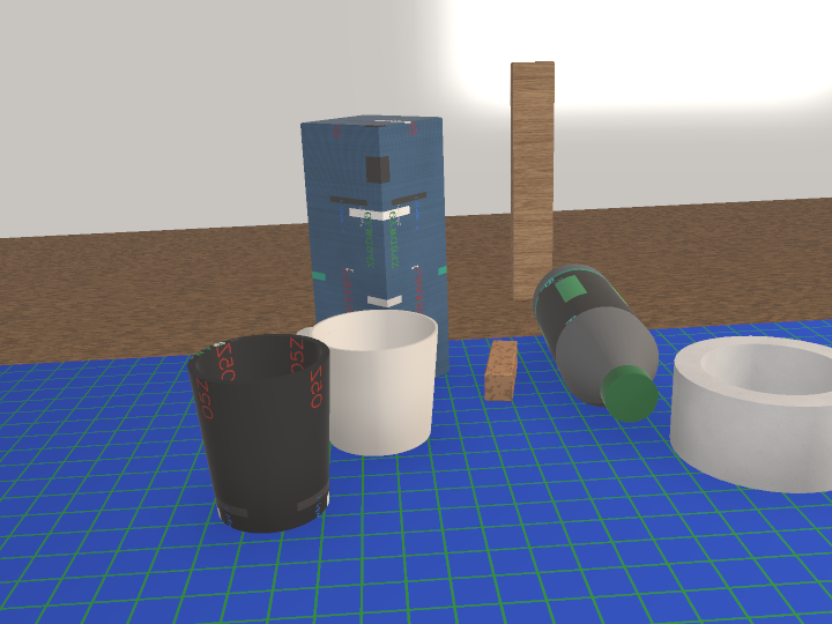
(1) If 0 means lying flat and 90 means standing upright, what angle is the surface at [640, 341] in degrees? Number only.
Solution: 46
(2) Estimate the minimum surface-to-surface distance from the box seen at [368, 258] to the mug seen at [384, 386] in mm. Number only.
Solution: 10
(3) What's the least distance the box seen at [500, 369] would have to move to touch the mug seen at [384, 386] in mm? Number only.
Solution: 45
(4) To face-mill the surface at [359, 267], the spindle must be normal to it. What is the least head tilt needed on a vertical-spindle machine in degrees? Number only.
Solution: 90
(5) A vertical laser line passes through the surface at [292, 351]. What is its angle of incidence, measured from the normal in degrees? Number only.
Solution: 86
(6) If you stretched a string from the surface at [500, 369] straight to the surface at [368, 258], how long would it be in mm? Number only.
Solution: 114
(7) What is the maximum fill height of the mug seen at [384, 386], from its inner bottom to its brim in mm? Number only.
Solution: 59
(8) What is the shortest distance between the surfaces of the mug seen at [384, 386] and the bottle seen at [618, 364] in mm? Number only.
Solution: 81
